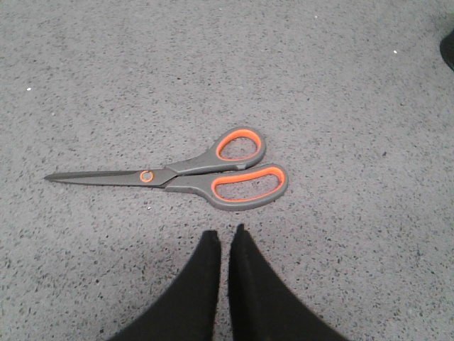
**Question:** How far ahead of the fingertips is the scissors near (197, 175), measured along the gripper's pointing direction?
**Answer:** Close to 174 mm.

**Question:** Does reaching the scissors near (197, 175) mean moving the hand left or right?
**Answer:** My answer: left.

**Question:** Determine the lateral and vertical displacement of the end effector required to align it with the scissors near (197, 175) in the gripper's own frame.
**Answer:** You'd move 23 mm to the left and 47 mm down.

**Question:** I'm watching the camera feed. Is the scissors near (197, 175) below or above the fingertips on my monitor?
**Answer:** In the picture, the scissors near (197, 175) is above the fingertips.

